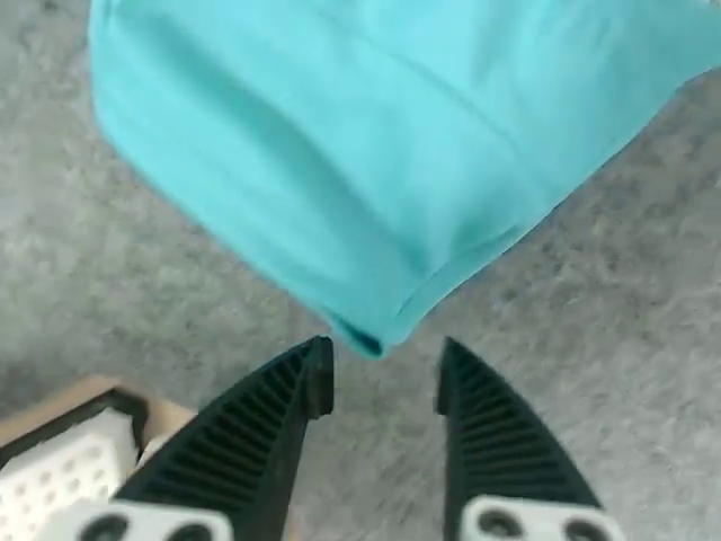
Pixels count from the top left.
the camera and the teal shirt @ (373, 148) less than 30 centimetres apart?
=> yes
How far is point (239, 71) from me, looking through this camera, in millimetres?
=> 153 millimetres or so.
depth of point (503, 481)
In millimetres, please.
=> 84 millimetres.
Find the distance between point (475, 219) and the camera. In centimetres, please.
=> Roughly 16.2 centimetres.
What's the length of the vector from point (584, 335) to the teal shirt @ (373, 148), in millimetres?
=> 108 millimetres
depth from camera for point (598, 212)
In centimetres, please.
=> Depth: 17.7 centimetres.
